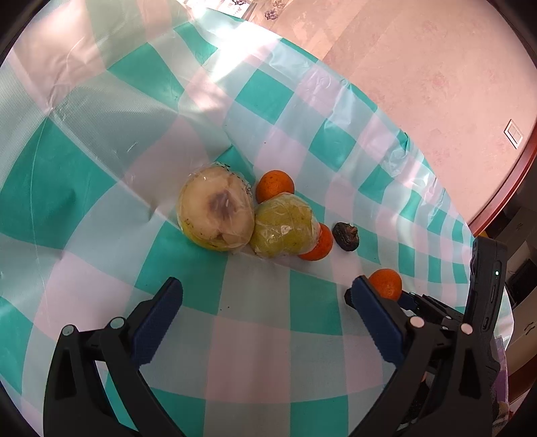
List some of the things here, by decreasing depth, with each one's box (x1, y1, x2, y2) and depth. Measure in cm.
1. plastic-wrapped green pomelo: [250, 193, 320, 258]; 15.6 cm
2. plastic-wrapped green pomelo: [177, 163, 254, 251]; 13.5 cm

